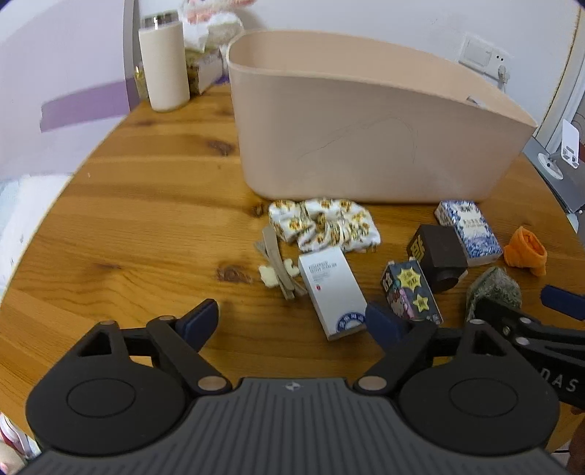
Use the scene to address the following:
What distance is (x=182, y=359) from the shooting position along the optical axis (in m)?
0.068

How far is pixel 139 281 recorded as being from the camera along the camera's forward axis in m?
0.180

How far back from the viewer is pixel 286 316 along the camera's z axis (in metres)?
0.174

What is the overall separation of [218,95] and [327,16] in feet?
1.080

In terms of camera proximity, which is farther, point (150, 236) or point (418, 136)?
point (150, 236)

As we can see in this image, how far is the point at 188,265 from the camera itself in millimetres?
193

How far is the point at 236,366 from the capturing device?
0.150m

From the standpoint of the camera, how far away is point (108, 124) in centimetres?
53.1

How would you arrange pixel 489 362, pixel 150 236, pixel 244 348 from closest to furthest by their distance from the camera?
pixel 489 362 < pixel 244 348 < pixel 150 236

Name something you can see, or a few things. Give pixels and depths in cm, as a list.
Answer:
- beige plastic bin (366, 121): 16.1 cm
- cream bottle (165, 62): 29.3 cm
- blue tissue pack (470, 232): 20.1 cm
- floral scrunchie (324, 225): 20.1 cm
- hair clip (278, 270): 18.2 cm
- orange sock (527, 254): 18.6 cm

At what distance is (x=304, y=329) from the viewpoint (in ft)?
0.554

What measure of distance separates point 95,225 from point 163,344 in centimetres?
20.4

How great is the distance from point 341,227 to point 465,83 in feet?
0.955

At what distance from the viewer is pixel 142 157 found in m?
0.275

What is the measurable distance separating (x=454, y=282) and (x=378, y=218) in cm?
8.8

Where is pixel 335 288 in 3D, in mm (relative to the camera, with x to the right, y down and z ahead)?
(27, 33, 171)

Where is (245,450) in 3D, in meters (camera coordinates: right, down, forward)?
(-0.009, 0.040, 0.039)

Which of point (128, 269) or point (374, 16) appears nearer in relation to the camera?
point (128, 269)
